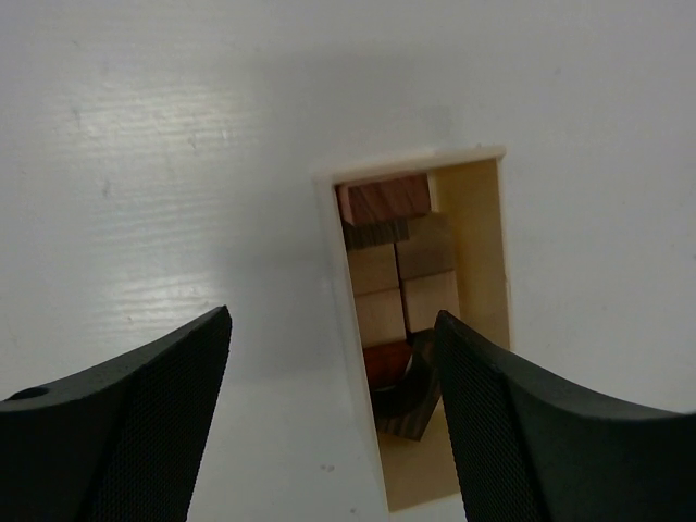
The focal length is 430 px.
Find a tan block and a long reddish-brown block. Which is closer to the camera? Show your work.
Tan block: at (431, 294), depth ≈ 22.8 cm
Long reddish-brown block: at (395, 198), depth ≈ 15.3 cm
Depths: 15.3 < 22.8
Answer: long reddish-brown block
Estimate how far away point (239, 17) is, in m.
0.211
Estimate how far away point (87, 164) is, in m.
0.213
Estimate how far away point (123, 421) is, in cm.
7.9
